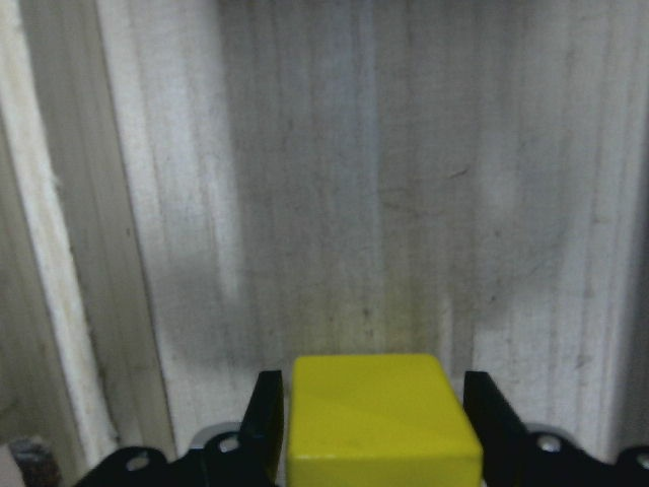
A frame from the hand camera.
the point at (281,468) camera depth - 0.167 meters.
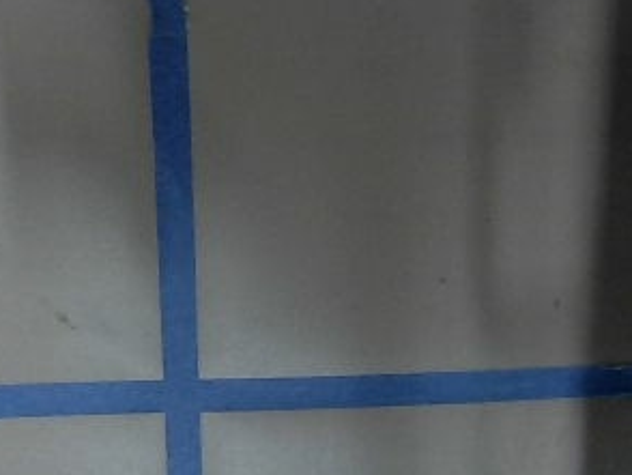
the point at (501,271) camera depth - 0.279 meters.
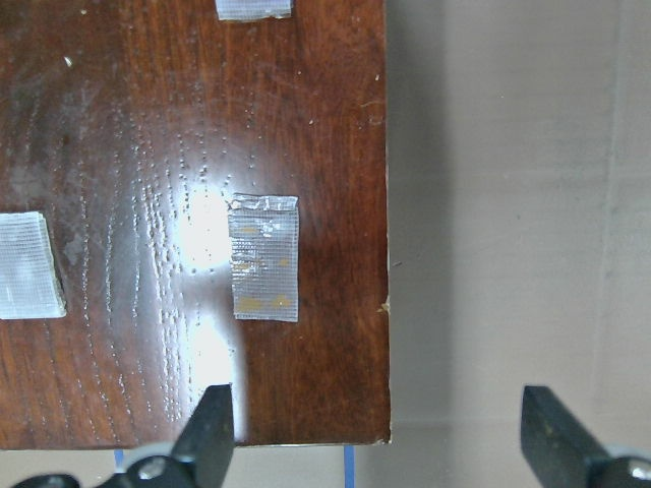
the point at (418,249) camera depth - 0.424 meters.
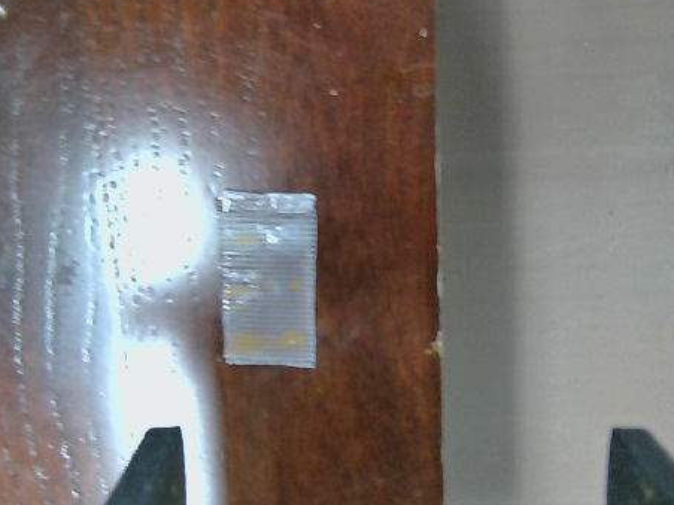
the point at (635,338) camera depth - 0.450 meters.
